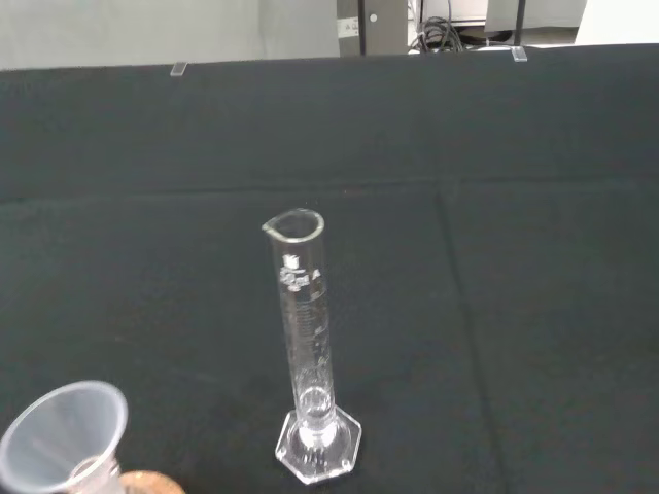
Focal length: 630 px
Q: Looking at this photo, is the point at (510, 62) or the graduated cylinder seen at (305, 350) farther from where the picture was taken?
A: the point at (510, 62)
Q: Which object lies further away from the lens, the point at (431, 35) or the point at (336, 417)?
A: the point at (431, 35)
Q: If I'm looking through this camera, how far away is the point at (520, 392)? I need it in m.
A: 0.471 meters
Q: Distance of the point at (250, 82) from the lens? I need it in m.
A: 0.884 meters
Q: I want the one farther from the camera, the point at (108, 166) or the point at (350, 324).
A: the point at (108, 166)
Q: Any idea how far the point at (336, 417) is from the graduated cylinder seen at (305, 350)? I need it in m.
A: 0.089 meters
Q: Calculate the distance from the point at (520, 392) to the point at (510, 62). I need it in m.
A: 0.574 meters
